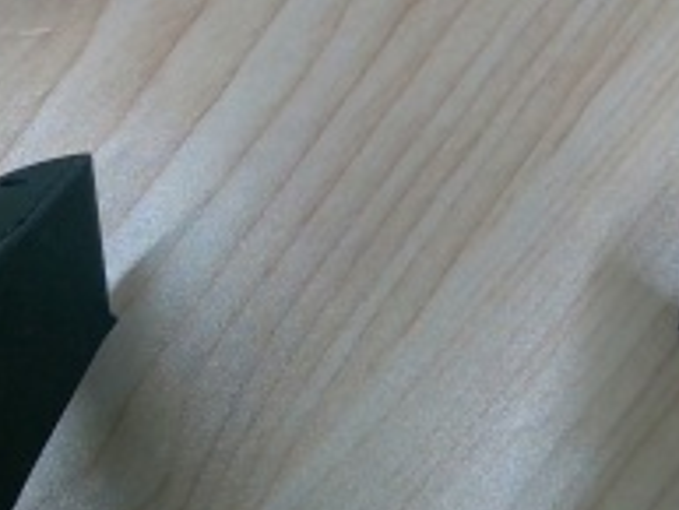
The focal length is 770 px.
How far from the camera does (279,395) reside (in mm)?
101

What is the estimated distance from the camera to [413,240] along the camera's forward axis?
0.357 feet

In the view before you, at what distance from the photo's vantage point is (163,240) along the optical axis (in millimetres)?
109

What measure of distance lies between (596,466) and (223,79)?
3.02 inches

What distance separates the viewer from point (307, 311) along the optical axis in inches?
4.13

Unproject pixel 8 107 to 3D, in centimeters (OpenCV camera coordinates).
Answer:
(-5.1, -2.3, 11.6)

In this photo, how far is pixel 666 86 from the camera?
0.389 feet

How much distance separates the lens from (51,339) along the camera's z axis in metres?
0.08

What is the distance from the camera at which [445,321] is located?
10.5 centimetres

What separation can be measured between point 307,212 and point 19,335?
0.05 m

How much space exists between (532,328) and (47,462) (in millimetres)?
65

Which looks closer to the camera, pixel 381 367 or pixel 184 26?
pixel 381 367

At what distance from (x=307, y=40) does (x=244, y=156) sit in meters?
0.02

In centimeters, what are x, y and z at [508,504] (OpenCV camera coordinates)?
(2.1, 3.0, 9.6)

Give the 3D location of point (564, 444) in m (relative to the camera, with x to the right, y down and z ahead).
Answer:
(0.028, 0.024, 0.099)

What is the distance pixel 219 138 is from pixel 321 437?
0.05 metres

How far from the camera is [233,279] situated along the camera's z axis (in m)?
0.11

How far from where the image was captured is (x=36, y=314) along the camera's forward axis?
0.08 meters

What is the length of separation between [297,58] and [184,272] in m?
0.04
